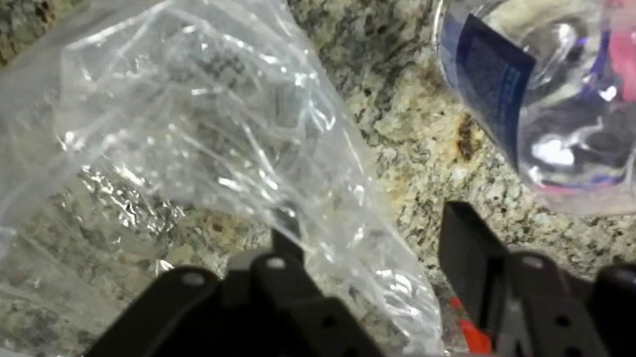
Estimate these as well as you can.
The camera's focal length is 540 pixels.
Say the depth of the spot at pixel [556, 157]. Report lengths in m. 0.174 m.
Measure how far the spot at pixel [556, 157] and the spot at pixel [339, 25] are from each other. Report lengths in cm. 14.6 cm.
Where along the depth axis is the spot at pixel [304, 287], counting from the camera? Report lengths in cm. 11.5 cm.
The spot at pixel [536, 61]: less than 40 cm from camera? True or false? True.
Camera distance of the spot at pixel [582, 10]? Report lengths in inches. 7.2 in.
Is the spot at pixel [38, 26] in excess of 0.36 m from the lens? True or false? False.
